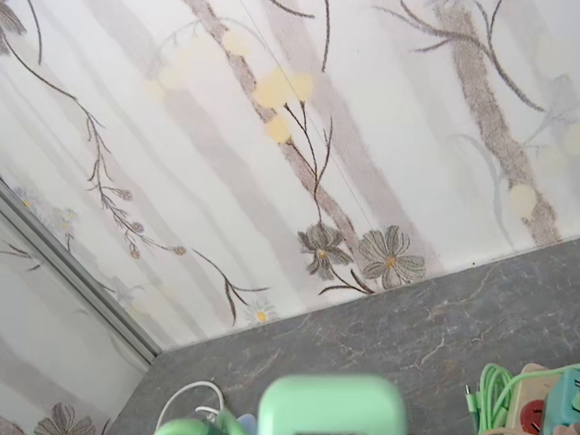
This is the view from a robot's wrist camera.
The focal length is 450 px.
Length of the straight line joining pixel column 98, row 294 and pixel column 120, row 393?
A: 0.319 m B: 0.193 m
B: 0.193 m
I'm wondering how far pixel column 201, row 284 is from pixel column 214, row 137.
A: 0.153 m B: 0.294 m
B: 0.294 m
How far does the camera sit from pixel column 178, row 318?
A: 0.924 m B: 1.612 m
A: 0.924 m
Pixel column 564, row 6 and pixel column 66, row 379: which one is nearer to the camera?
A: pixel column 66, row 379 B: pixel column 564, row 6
B: pixel column 564, row 6
